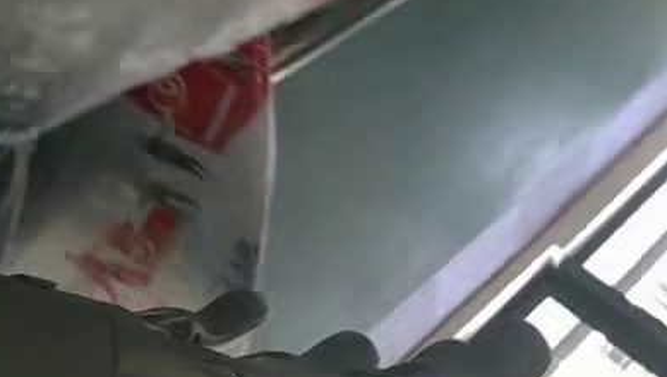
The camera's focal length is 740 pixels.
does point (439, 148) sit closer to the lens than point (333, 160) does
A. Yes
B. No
B

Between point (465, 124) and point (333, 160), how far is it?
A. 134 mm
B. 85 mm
A

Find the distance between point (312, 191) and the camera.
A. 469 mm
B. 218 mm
A

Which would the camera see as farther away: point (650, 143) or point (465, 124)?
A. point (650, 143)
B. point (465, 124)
A

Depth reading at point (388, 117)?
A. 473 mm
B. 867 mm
A

